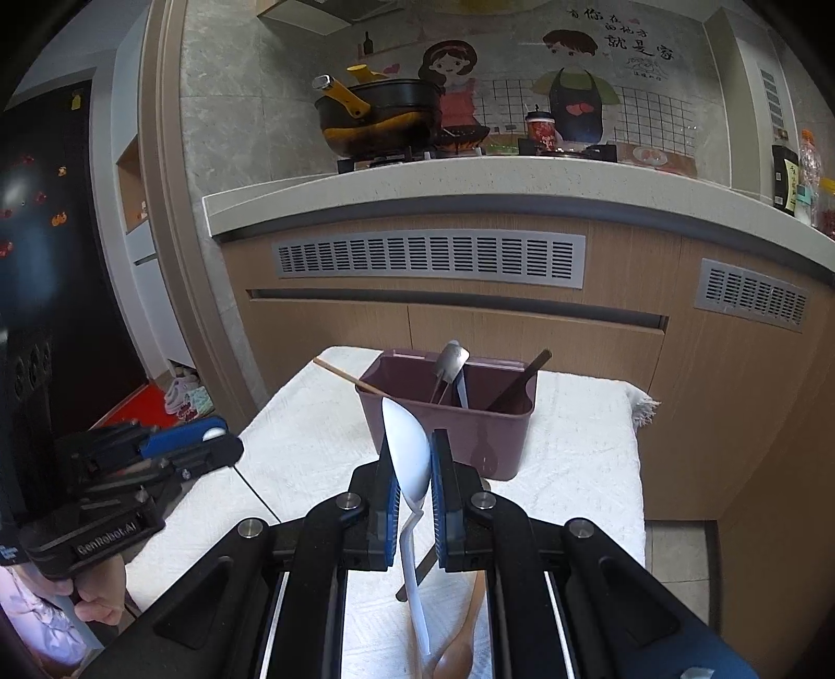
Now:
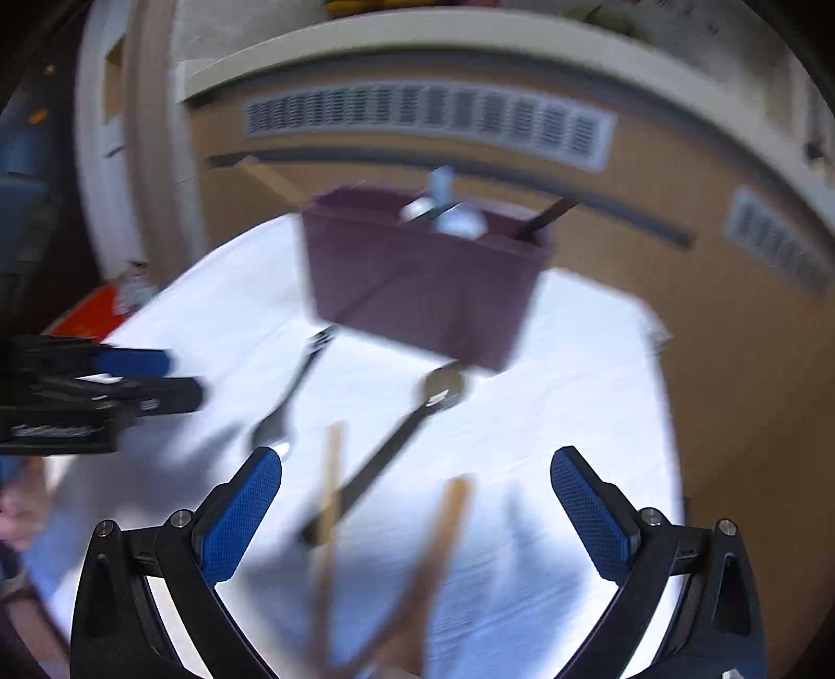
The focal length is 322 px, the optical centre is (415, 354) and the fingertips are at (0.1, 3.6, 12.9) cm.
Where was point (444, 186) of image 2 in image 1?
[458, 364]
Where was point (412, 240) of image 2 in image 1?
[440, 412]
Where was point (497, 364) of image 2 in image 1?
[507, 476]
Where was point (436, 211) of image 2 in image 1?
[454, 380]
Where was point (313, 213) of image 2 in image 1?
[364, 389]
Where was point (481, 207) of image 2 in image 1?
[486, 365]
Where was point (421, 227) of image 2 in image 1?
[445, 405]
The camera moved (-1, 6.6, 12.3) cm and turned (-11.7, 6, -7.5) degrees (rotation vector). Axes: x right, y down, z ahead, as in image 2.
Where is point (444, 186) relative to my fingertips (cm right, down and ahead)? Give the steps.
In image 1: (458, 364)
Lens distortion: too large to triangulate
Depth ≈ 23.5 cm
Right of the camera ≈ 2.4 cm
Down from the camera ≈ -13.6 cm
From the fingertips = (right, down, depth) - fingertips = (2.4, -13.6, 23.5) - (0.1, 3.6, 12.9) = (2.3, -17.2, 10.6) cm
Between the fingers? no
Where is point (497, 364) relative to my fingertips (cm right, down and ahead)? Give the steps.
In image 1: (507, 476)
Lens distortion: too large to triangulate
Depth ≈ 23.6 cm
Right of the camera = (x - centre x) * depth / focal length = (497 - 415) * 23.6 / 322 = 6.0 cm
Down from the camera = (y - centre y) * depth / focal length = (364 - 354) * 23.6 / 322 = 0.7 cm
From the fingertips = (right, down, depth) - fingertips = (6.0, 0.7, 23.6) - (0.1, 3.6, 12.9) = (5.9, -2.9, 10.7) cm
Between the fingers? no
